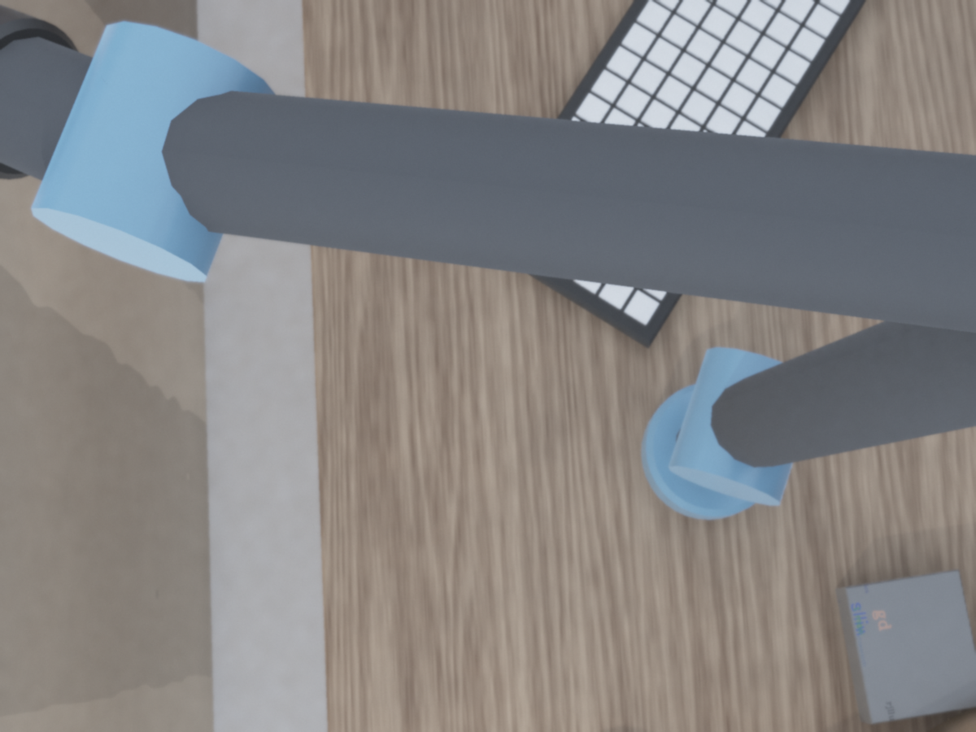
estimated depth of the box at pixel (x=909, y=647) ... 93 cm.
the box at pixel (x=909, y=647) to pixel (x=189, y=259) dist ... 58 cm.
closer: pixel (x=847, y=326) or pixel (x=189, y=259) ... Pixel (x=189, y=259).
pixel (x=624, y=75) observed depth ... 100 cm.
pixel (x=180, y=30) camera depth ... 178 cm.
camera range to pixel (x=691, y=441) ... 82 cm.
sensor-to-pixel (x=950, y=651) distance ... 93 cm.
